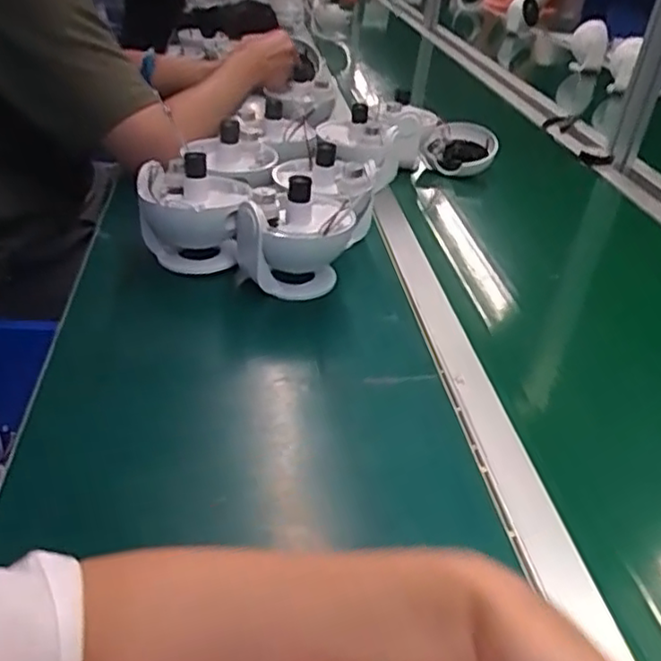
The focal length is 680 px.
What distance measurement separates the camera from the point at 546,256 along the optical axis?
138.9cm

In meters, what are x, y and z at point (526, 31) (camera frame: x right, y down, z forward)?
(0.694, -1.059, 2.412)

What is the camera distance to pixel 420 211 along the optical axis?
3.719ft

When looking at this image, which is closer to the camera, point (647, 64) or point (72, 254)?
point (72, 254)

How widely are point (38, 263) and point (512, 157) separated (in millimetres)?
762

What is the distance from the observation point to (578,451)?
161.4 cm

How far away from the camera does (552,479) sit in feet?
5.55

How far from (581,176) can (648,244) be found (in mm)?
216

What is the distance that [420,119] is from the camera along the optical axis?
1.02 metres

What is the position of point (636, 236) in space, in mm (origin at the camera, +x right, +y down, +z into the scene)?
(590, -182, 1313)

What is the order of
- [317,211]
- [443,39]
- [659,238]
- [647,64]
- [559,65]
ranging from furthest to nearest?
[559,65] → [443,39] → [659,238] → [647,64] → [317,211]

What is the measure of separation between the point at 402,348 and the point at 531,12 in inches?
80.59

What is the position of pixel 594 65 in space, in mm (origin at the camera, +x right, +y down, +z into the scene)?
(752, -754, 1940)

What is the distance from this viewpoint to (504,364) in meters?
1.60

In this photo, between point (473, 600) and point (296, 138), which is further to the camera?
point (296, 138)

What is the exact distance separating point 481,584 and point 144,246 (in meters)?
0.60

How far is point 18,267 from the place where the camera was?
101.0 cm

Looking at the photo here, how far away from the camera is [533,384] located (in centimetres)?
162.2

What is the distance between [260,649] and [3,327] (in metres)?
0.74

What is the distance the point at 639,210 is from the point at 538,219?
17.7 centimetres

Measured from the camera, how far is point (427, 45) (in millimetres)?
2213

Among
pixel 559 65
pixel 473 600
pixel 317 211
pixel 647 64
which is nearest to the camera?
pixel 473 600

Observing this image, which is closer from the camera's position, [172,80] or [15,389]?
[15,389]
